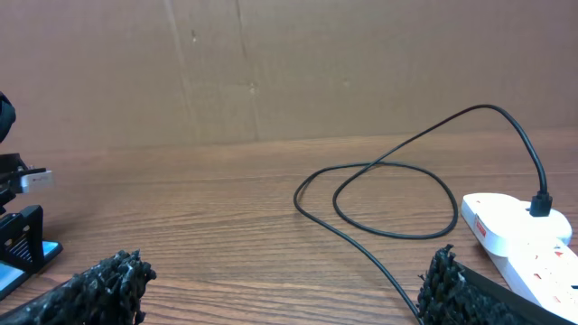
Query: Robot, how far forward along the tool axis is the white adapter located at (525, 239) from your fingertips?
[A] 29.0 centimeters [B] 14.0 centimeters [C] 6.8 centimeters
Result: B
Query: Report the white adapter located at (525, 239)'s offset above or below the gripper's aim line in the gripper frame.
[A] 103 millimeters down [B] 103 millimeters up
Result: A
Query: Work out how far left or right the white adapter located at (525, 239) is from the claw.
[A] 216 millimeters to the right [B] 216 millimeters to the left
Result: A
